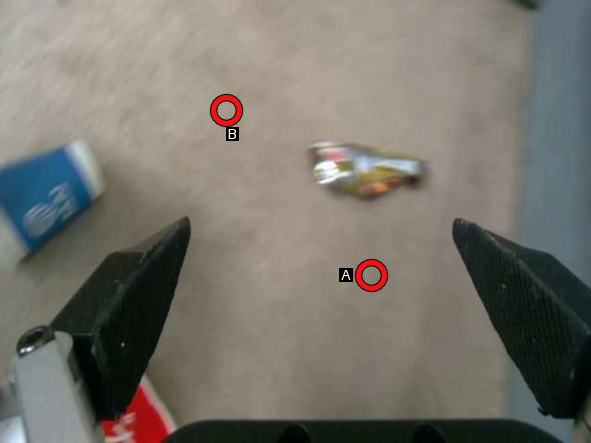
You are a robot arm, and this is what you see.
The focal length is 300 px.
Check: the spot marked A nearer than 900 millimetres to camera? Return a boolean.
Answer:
true
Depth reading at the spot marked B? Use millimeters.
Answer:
519 millimetres
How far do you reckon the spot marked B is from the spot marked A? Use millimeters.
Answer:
316 millimetres
